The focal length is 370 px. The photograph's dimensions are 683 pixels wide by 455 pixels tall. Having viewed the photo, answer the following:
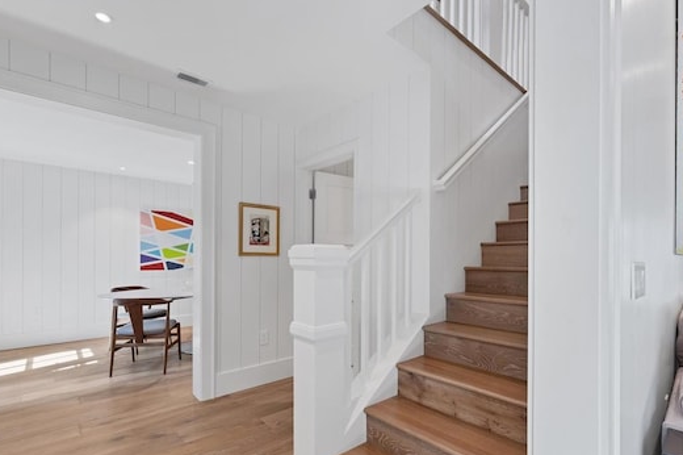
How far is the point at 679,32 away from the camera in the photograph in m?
1.69

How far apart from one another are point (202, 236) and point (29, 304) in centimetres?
349

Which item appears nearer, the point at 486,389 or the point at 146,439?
the point at 486,389

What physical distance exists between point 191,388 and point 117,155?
2961 millimetres

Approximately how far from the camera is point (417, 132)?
8.17 feet

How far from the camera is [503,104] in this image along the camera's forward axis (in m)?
3.17

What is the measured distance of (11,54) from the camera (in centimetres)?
223

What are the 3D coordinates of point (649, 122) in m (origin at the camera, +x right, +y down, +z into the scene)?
(1.03, -0.35, 1.19)

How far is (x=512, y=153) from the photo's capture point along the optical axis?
10.5 ft

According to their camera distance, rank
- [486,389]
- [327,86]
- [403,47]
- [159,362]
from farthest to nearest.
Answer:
[159,362]
[327,86]
[403,47]
[486,389]

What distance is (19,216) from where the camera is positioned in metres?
4.81

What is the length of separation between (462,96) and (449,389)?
6.57ft

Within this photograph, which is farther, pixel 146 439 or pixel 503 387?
pixel 146 439

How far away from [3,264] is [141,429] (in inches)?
143

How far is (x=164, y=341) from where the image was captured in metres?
3.87

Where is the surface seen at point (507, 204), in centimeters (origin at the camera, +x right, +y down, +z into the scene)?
(144, -20, 314)

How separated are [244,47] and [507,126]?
7.07ft

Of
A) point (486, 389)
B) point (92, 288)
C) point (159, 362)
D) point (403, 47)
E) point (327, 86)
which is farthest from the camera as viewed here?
point (92, 288)

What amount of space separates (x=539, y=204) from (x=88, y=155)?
5.11 meters

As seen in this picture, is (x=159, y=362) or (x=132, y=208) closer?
(x=159, y=362)

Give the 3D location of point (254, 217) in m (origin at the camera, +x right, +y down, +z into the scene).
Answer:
(-0.75, -0.08, 3.26)

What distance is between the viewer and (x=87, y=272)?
530 centimetres

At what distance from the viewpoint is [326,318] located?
1.72 m
